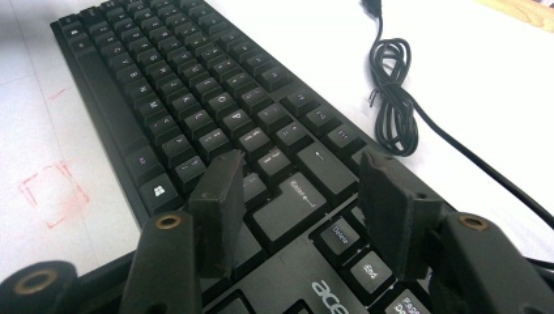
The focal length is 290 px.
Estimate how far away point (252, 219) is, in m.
0.14
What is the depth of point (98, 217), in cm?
15.9
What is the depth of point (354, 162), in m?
0.15
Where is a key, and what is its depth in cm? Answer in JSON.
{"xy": [329, 174], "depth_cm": 14.5}
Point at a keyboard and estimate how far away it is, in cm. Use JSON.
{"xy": [192, 97], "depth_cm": 18.3}
